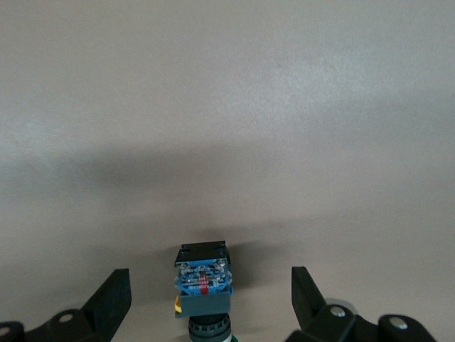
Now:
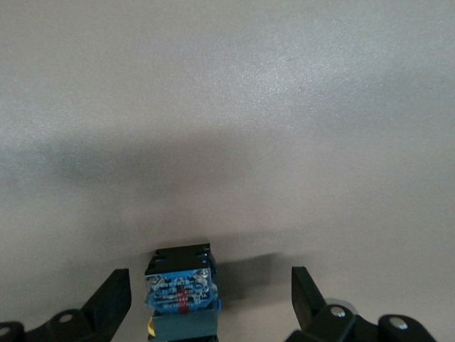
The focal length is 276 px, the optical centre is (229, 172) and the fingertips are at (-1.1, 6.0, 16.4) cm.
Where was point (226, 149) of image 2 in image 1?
[236, 158]
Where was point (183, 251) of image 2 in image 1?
[204, 246]
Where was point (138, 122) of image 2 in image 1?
[154, 136]
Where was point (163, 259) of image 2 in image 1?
[188, 251]
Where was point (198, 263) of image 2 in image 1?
[217, 255]
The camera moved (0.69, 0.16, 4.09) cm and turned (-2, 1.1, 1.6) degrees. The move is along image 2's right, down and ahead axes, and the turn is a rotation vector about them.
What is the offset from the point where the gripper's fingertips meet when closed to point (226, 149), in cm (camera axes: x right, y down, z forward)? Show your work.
In image 1: (236, 158)
Lens distortion: small
With the camera's turn undone = (236, 158) rotated by (2, -1.1, -1.6) degrees = (230, 148)
Parallax in x = 230 - 226 = 4 px, too small to triangulate
Depth by eye ≈ 15.0 cm
Right of the camera = (x - centre x) × depth / focal length = (226 - 229) × 15.0 / 276 = -0.2 cm
Down from the camera = (y - centre y) × depth / focal length = (149 - 172) × 15.0 / 276 = -1.2 cm
From the fingertips = (right, down, depth) - fingertips = (-0.2, -1.2, 15.0) - (-1.1, 6.0, 16.4) = (0.9, -7.2, -1.4) cm
Would closing now pinch that exact spot? no
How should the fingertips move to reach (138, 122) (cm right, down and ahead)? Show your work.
In image 1: (154, 136)
Lens distortion: small
With the camera's turn undone = (154, 136) rotated by (2, -1.1, -1.6) degrees = (147, 128)
Parallax in x = 147 - 138 = 9 px, too small to triangulate
Depth by eye ≈ 14.4 cm
Right of the camera = (x - centre x) × depth / focal length = (138 - 229) × 14.4 / 276 = -4.7 cm
Down from the camera = (y - centre y) × depth / focal length = (122 - 172) × 14.4 / 276 = -2.6 cm
From the fingertips = (right, down, depth) - fingertips = (-4.7, -2.6, 14.4) - (-1.1, 6.0, 16.4) = (-3.6, -8.6, -2.0) cm
Would closing now pinch that exact spot? no
